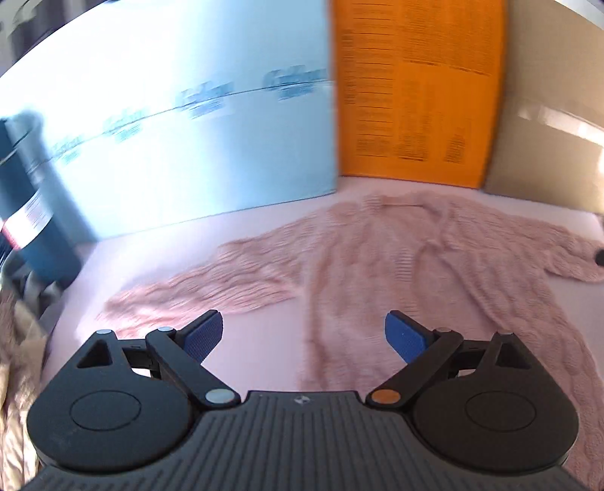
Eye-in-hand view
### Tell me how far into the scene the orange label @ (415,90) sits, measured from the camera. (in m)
That's 0.264 metres.

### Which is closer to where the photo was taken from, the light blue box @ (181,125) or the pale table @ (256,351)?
The pale table, it seems.

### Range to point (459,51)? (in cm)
Its depth is about 21.5 centimetres.

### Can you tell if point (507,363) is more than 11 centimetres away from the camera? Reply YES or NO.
NO

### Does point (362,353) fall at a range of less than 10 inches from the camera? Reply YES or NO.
YES

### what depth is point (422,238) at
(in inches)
Maybe 10.2 inches.

